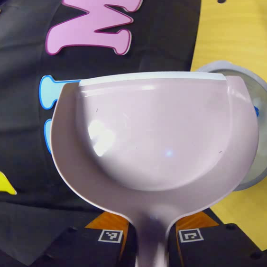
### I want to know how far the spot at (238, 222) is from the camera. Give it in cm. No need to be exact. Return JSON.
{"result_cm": 30}

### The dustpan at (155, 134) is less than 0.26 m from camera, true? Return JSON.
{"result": true}

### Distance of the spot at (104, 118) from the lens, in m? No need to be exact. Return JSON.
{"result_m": 0.14}

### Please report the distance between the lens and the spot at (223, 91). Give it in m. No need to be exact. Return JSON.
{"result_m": 0.13}

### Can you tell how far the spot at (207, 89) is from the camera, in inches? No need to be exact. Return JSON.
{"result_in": 5}

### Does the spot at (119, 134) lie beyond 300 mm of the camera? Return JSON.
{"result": false}

